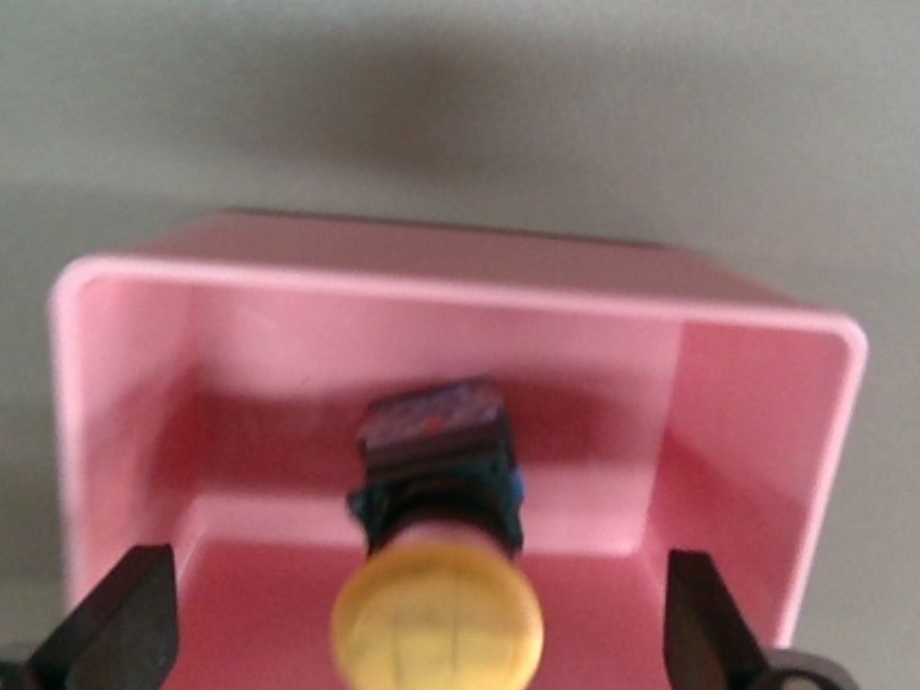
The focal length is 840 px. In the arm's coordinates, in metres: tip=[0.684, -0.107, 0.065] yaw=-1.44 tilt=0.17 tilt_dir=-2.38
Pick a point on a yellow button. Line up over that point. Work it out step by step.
Yellow button: pixel (436, 632)
Spot straight below the gripper: (428, 572)
Error right in the image ≈ 0.001 m
Error up in the image ≈ -0.002 m
Image right, in the arm's axes = (cos(yaw), sin(yaw)) = (cos(-1.44), sin(-1.44)) = (0.130, -0.991)
Image up, in the arm's axes = (-sin(yaw), cos(yaw)) = (0.991, 0.130)
Move = error right × image right + error up × image up = 0.001 × (0.130, -0.991) + (-0.002) × (0.991, 0.130) = (-0.002, -0.001) m
New position = tip + move = (0.684, -0.107) + (-0.002, -0.001) = (0.682, -0.108) m
Distance to move = √((-0.002)² + (-0.001)²) = 0.002 m
Already lined up (within 0.02 m)? 0.002 < 0.02, so yes
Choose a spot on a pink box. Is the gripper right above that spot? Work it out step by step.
Pink box: pixel (759, 393)
Spot straight below the gripper: (428, 572)
Error right in the image ≈ 0.077 m
Error up in the image ≈ 0.023 m
Image right, in the arm's axes = (cos(yaw), sin(yaw)) = (cos(-1.44), sin(-1.44)) = (0.130, -0.991)
Image up, in the arm's axes = (-sin(yaw), cos(yaw)) = (0.991, 0.130)
Move = error right × image right + error up × image up = 0.077 × (0.130, -0.991) + 0.023 × (0.991, 0.130) = (0.033, -0.073) m
New position = tip + move = (0.684, -0.107) + (0.033, -0.073) = (0.717, -0.180) m
Distance to move = √(0.033² + (-0.073)²) = 0.080 m
Lined up (within 0.02 m)? 0.080 ≥ 0.02, so no
